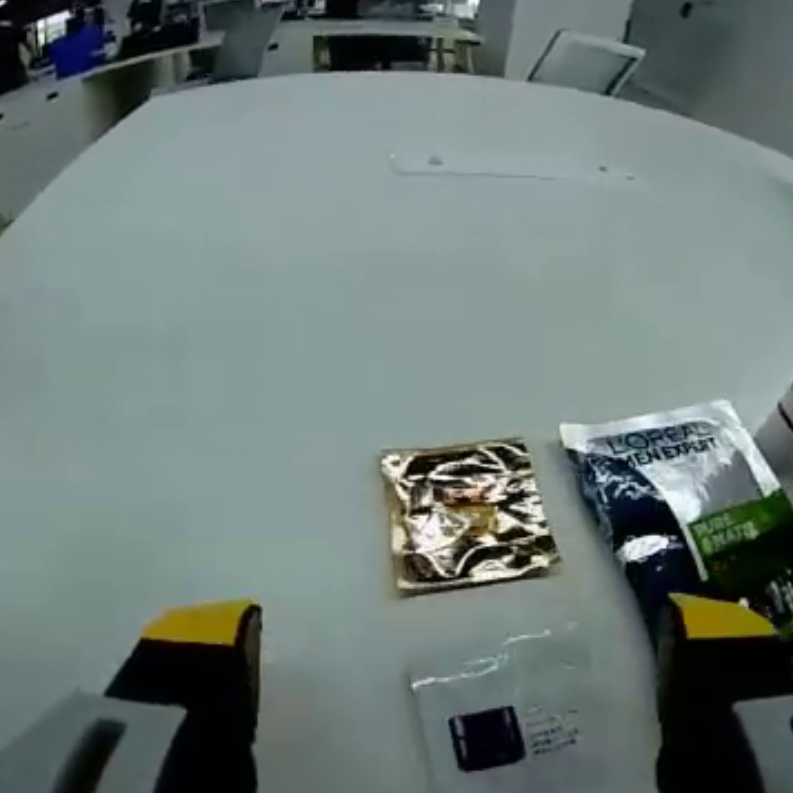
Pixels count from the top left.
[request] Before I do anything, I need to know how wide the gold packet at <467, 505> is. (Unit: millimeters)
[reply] 62 millimeters
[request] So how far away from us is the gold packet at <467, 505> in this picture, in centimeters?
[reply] 18.8 centimeters
